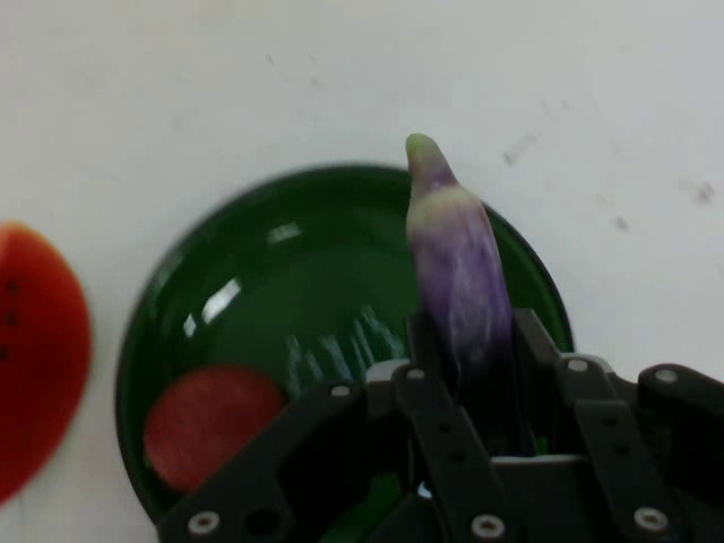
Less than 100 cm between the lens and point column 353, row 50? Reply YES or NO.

YES

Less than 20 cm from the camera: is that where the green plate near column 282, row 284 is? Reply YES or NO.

NO

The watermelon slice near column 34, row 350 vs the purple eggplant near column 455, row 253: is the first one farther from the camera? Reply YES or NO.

YES

